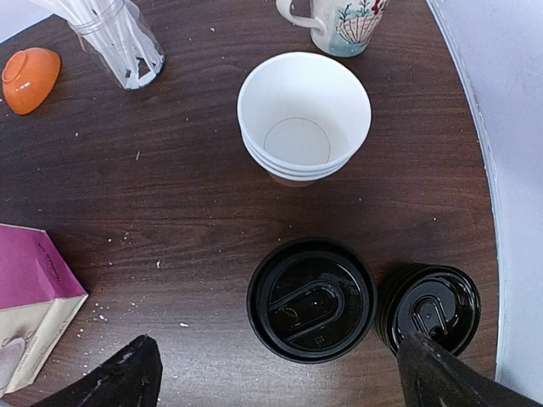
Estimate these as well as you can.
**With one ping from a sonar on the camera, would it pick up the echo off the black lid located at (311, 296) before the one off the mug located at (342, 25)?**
yes

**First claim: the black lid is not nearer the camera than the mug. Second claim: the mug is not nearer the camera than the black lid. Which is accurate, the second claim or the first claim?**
the second claim

